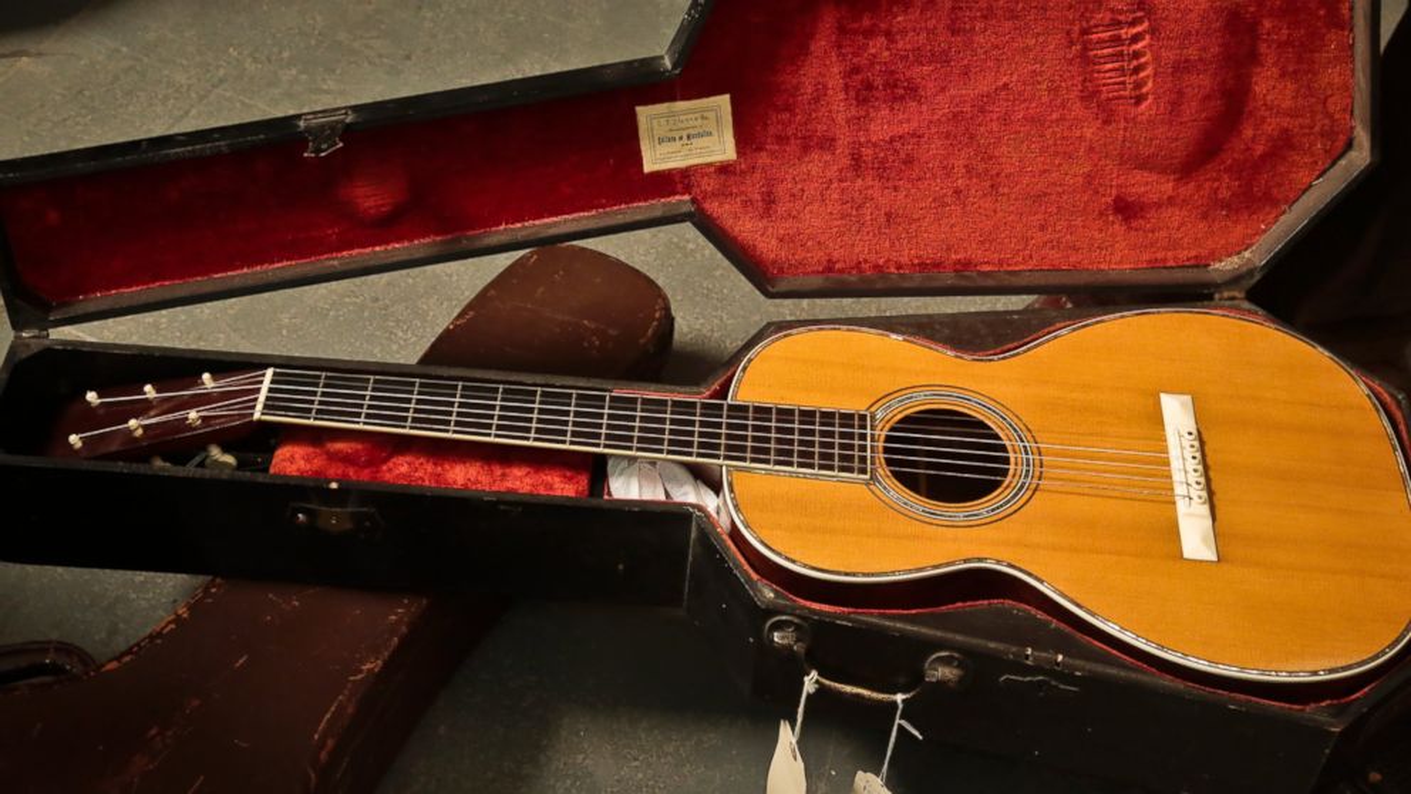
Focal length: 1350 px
The case latch seen at 333,518 lies at roughly 91.5 cm from the camera.
The camera sees the string on tag seen at 892,737 at a depth of 91.7 cm.
The range from the camera to the guitar bridge is 90.9 cm.
From the lens, the fretboard is about 93.5 cm away.
The straight-line distance between the string on tag seen at 892,737 and the case latch seen at 333,518 is 40.7 cm.
The segment joining the fretboard seen at 579,420 and the guitar string seen at 936,473 has a length of 24.8 cm.
The estimated distance from the guitar bridge seen at 1188,478 to the point at 854,376 is 23.6 cm.
